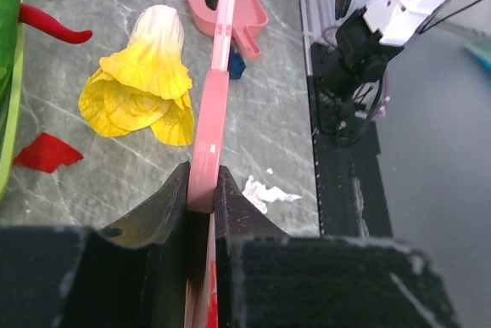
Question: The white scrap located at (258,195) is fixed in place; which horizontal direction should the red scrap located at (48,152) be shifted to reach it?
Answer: right

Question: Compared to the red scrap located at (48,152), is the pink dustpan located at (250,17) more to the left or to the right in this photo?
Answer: right

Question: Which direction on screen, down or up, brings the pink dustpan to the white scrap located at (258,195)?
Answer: down

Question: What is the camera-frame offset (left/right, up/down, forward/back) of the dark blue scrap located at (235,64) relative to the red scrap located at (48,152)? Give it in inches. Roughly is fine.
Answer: 9 to the right, 5 up, 6 forward

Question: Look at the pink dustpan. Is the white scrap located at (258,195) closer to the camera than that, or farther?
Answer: closer

